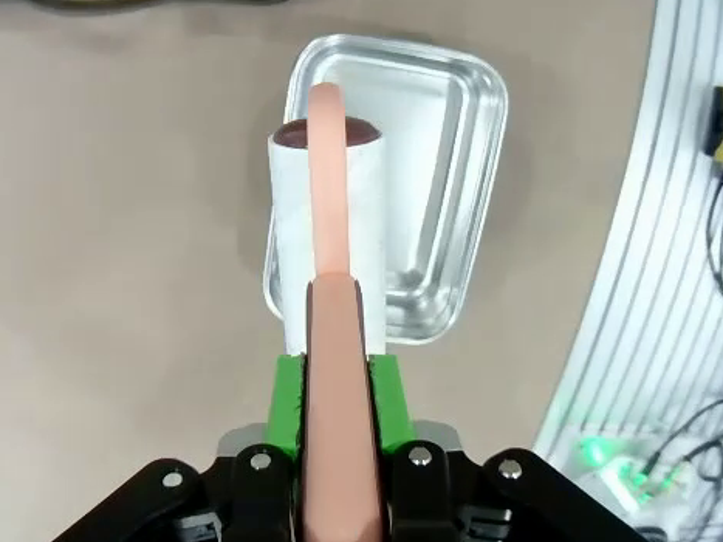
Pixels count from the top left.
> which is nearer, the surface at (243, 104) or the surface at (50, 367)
The surface at (243, 104), it seems.
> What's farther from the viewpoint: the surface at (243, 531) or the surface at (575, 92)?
The more distant is the surface at (575, 92).
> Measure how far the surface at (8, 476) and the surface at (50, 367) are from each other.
Estimated: 6.4 inches.
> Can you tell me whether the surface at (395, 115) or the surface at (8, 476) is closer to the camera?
Going with the surface at (395, 115).
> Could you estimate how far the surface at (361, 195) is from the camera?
Roughly 7.3 inches.
